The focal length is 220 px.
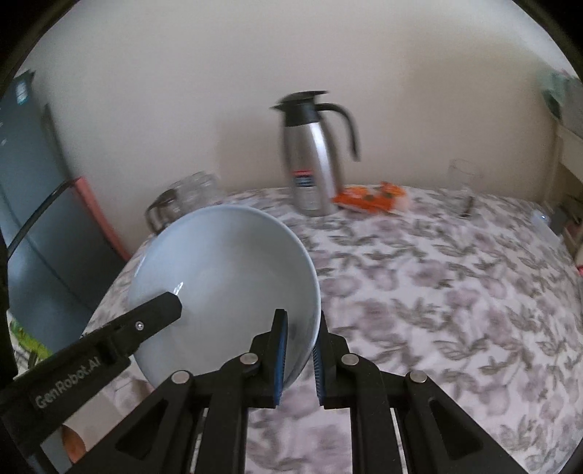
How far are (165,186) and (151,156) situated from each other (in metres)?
0.155

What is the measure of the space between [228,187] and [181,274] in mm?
665

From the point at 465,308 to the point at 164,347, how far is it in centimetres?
38.2

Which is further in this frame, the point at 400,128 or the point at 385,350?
the point at 400,128

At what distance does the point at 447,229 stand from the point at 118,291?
0.849 m

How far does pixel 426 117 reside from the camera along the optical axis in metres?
0.409

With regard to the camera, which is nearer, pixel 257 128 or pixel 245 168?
pixel 257 128

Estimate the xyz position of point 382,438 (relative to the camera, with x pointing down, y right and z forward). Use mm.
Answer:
(46, 22, 40)

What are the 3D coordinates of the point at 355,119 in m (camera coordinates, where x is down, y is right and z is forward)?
(-0.349, 0.151, 0.475)

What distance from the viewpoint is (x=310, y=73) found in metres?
0.416

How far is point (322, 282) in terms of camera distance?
1.237 feet

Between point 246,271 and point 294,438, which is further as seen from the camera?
point 294,438

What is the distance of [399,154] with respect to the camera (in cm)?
50.4

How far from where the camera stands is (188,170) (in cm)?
71.9

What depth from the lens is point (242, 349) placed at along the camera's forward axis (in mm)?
133

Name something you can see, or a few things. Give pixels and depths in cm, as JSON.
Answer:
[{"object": "table", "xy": [456, 292], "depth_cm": 29.4}]

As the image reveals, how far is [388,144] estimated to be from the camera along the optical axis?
49.6cm

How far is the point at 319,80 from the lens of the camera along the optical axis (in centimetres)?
42.5
